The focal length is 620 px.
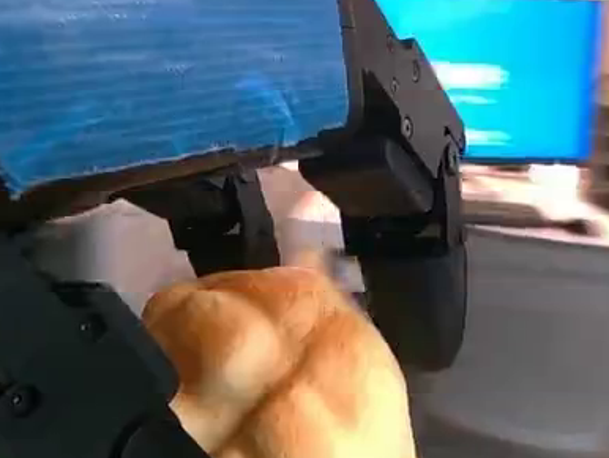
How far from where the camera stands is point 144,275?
1863 mm

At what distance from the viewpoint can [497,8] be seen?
1.185 meters

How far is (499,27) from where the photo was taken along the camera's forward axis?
3.906 ft

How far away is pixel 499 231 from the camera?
0.923 metres

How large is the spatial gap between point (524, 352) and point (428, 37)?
24.64 inches

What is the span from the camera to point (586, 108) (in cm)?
121.3

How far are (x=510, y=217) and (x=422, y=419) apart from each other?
405 mm

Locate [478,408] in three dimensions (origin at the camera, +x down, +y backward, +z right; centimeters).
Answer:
(29.6, -99.7, 28.8)

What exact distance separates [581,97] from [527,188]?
0.392 metres

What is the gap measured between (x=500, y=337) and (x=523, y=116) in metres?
0.494

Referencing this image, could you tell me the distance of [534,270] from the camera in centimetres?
91.1

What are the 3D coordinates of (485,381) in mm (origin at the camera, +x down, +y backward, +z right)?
(247, -980, 294)

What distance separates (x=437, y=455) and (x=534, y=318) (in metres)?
0.309

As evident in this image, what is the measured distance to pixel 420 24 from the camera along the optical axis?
1.188m

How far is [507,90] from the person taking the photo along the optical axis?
1.210 m

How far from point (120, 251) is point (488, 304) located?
1.104 metres

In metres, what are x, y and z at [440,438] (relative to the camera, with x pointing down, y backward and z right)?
(0.358, -1.037, 0.234)

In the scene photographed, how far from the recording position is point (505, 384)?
970 mm
